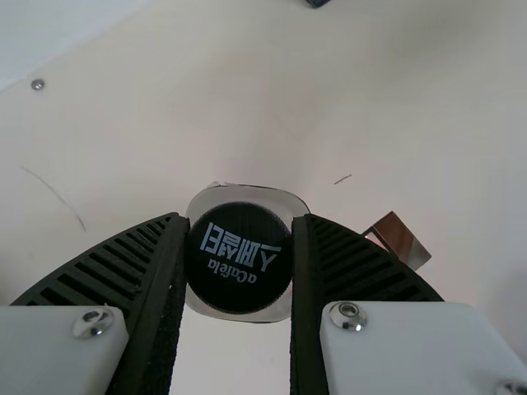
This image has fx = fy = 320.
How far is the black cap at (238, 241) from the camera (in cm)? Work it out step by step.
Actual size ≈ 3.8 cm
Opposite edges: (238, 202), (238, 313)
Size in the image = 313 - 202 = 111 px
Distance from the camera = focal length * actual size / size in the image = 320 * 3.8 / 111 = 11.0 cm
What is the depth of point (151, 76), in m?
0.367
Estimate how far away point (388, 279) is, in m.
0.086
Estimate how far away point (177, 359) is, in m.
0.296
